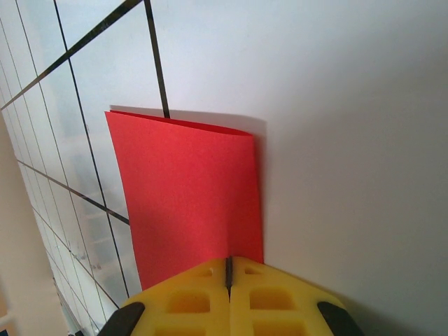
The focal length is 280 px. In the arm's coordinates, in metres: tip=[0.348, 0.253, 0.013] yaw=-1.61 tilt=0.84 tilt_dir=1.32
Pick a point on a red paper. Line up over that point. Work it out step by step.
Red paper: at (189, 173)
Where the gripper would land: (235, 269)
Offset right in the picture ≈ -0.018 m
Offset up in the picture ≈ 0.031 m
Picture right, in the arm's axes = (cos(yaw), sin(yaw)) = (cos(-1.61), sin(-1.61)) = (-0.039, -0.999)
Picture up, in the arm's axes = (-sin(yaw), cos(yaw)) = (0.999, -0.039)
Move = offset right * picture right + offset up * picture up = -0.018 * (-0.039, -0.999) + 0.031 * (0.999, -0.039) = (0.032, 0.017) m
Target = tip + move = (0.348, 0.253) + (0.032, 0.017) = (0.380, 0.270) m
Distance to move = sqrt(0.032^2 + 0.017^2) = 0.036 m
Already lined up (within 0.02 m)? 0.036 >= 0.02, so no
